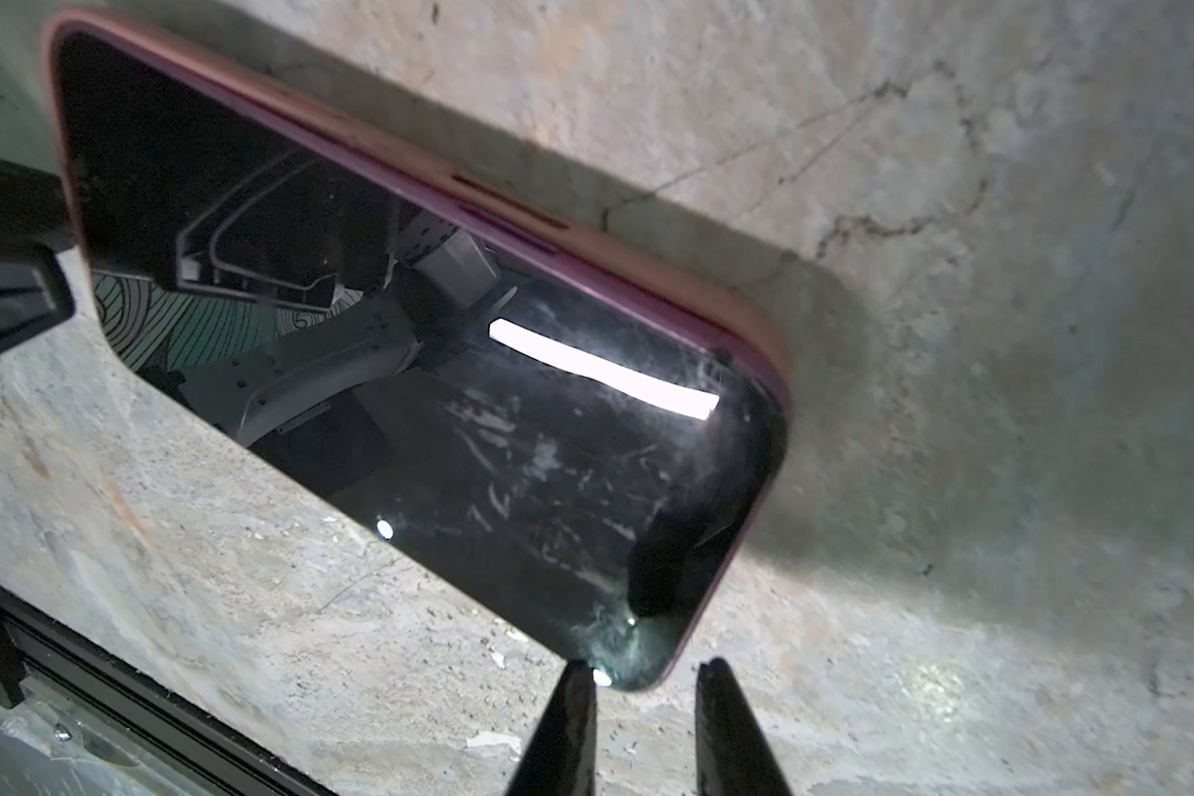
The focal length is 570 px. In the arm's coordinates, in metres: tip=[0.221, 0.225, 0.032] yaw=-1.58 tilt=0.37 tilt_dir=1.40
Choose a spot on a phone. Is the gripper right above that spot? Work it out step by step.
Phone: pixel (511, 389)
Going straight down, the gripper lands at: (652, 650)
Error right in the image: about -0.025 m
Error up in the image: about 0.044 m
Image right, in the arm's axes = (cos(yaw), sin(yaw)) = (cos(-1.58), sin(-1.58)) = (-0.009, -1.000)
Image up, in the arm's axes = (-sin(yaw), cos(yaw)) = (1.000, -0.009)
Move = error right * image right + error up * image up = -0.025 * (-0.009, -1.000) + 0.044 * (1.000, -0.009) = (0.044, 0.025) m
Target = tip + move = (0.221, 0.225) + (0.044, 0.025) = (0.265, 0.250) m
Distance to move = sqrt(0.044^2 + 0.025^2) = 0.051 m
Lined up (within 0.02 m)? 0.051 >= 0.02, so no
